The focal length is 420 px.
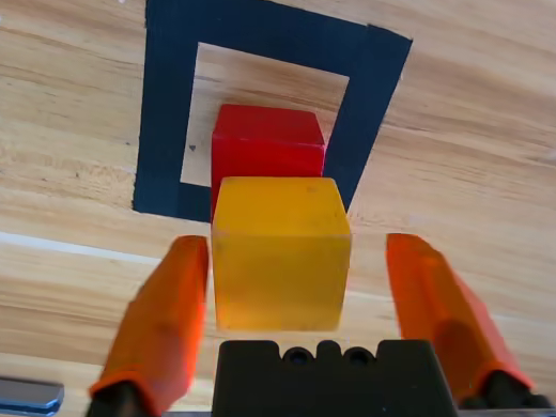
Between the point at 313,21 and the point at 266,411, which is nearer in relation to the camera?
the point at 266,411

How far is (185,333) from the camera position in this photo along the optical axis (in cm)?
10.1

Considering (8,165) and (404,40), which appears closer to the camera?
(404,40)

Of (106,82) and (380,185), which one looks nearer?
(106,82)

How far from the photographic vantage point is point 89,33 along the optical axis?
0.163 metres

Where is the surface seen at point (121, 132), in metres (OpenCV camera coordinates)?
(-0.068, -0.033, 0.183)

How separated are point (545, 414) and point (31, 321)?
25.2 cm

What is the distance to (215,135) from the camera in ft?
0.469

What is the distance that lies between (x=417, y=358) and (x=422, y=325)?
0.037 meters

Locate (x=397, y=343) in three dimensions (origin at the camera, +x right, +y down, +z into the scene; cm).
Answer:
(2.3, 2.7, 8.1)

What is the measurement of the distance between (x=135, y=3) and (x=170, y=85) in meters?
0.031

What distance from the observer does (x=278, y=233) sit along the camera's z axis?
0.384 ft

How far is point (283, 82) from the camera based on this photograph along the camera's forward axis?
0.175 meters

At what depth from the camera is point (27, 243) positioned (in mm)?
211

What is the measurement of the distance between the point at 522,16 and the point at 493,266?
0.126 m

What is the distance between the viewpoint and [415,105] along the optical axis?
0.181m

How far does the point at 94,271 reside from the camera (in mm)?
221
